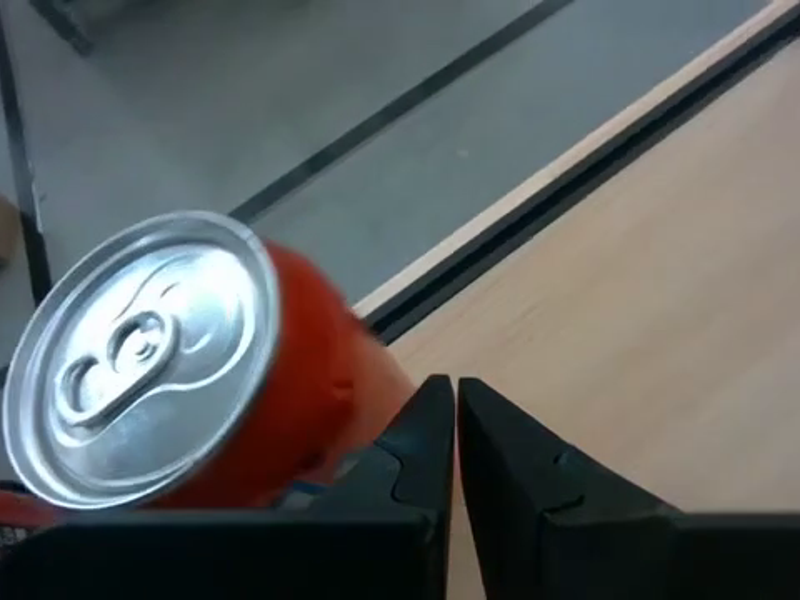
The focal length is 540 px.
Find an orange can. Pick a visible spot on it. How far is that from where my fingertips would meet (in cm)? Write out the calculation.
Where the fingertips would meet: pixel (454, 399), depth ≈ 11.0 cm
Orange can: pixel (205, 380), depth ≈ 8.9 cm
Forward = object depth − fingertip depth = 8.9 − 11.0 = -2.1 cm
Right of the fingertips ≈ -4.3 cm
Down from the fingertips ≈ -0.7 cm
Distance = √(forward² + right² + down²) = √((-2.1)² + (-4.3)² + (-0.7)²) = 4.8 cm
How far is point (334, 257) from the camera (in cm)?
139.0
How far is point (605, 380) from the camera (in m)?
0.186
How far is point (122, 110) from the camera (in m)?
2.000
